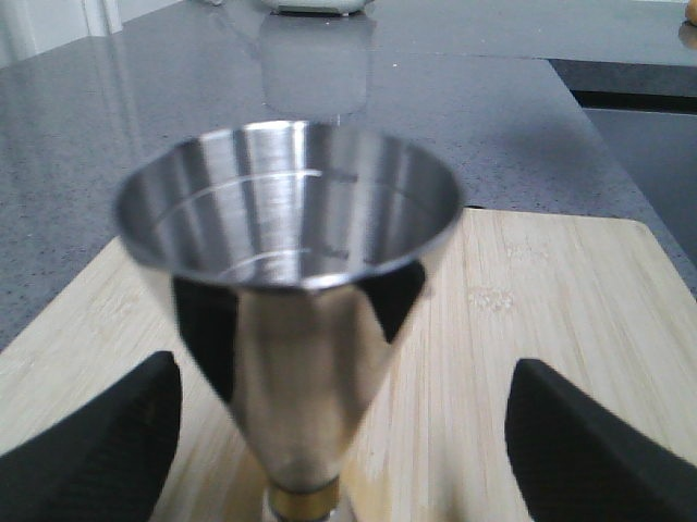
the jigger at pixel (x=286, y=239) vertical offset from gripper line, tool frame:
3.7 centimeters up
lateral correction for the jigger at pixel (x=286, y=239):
left
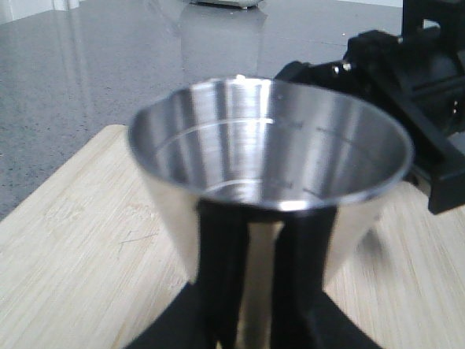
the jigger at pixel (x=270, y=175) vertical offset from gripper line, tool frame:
4.0 centimeters up
